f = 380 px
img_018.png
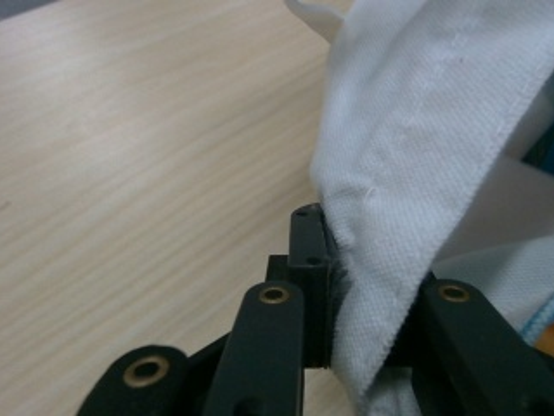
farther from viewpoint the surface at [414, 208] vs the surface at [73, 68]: The surface at [73, 68].
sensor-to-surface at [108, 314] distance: 17.3 cm.
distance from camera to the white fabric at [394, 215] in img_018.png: 8.0 cm.
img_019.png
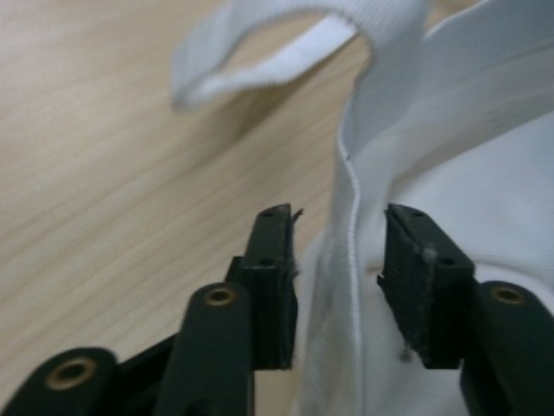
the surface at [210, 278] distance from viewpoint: 15.8 cm.
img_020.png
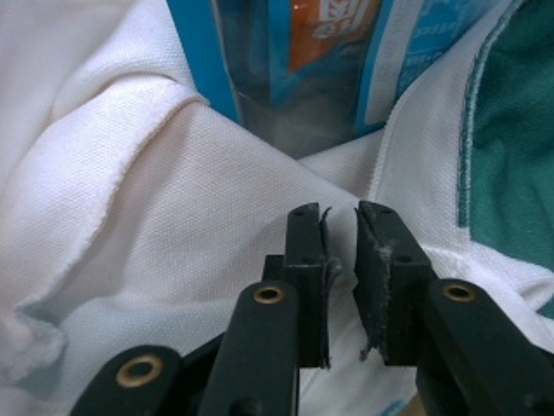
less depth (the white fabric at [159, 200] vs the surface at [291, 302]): The surface at [291, 302].
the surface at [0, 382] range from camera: 9.6 cm.
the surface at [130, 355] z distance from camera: 6.3 cm.
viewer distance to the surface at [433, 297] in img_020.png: 6.6 cm.
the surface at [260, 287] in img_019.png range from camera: 7.6 cm.
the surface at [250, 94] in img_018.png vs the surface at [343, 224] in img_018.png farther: The surface at [250, 94] in img_018.png.
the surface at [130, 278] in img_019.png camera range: 15.8 cm.
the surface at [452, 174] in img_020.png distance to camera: 10.6 cm.
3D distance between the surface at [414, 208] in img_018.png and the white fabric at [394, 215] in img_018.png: 0.5 cm.
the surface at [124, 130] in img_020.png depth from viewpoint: 11.4 cm.
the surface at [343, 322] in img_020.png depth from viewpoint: 9.4 cm.
